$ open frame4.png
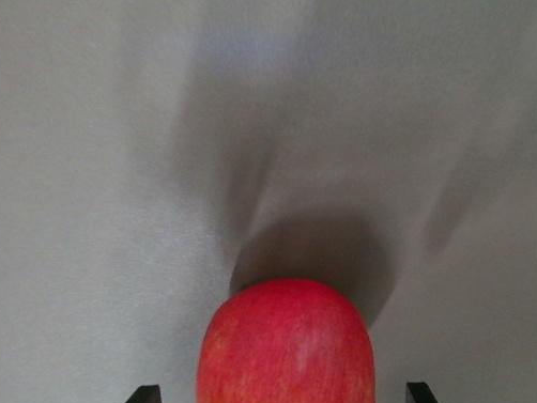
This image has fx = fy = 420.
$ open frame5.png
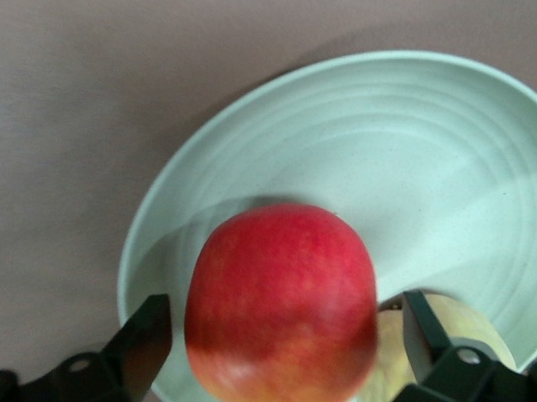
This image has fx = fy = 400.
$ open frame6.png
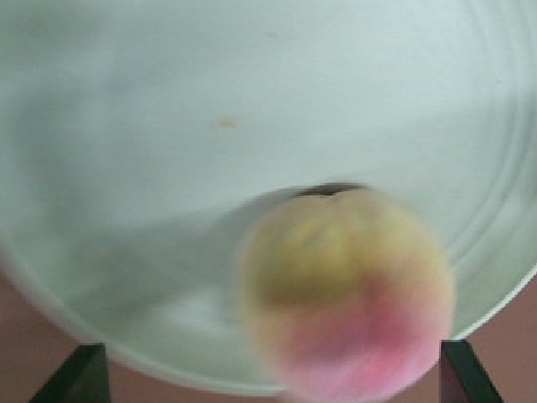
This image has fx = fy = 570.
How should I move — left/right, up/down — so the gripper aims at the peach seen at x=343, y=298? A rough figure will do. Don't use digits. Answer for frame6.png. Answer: Right: two centimetres, up: one centimetre
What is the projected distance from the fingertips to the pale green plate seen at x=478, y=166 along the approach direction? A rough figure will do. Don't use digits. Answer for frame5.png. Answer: Three centimetres
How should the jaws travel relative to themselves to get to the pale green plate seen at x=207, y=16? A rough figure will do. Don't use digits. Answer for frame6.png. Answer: Left: three centimetres, up: ten centimetres, forward: four centimetres
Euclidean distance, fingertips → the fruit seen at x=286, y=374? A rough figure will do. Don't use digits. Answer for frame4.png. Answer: Three centimetres
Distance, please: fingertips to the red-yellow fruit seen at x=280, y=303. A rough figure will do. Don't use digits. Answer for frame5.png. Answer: Five centimetres
